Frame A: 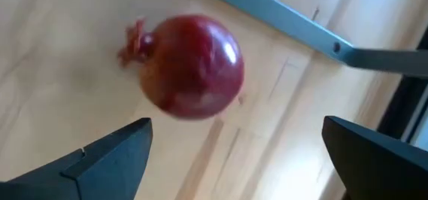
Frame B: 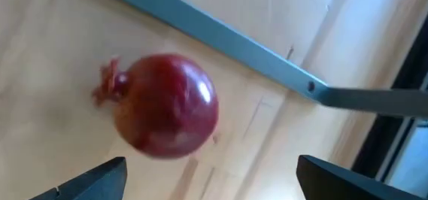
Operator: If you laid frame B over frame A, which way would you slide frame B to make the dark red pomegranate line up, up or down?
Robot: Up.
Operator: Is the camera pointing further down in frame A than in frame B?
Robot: Yes.
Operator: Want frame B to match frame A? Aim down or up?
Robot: Down.
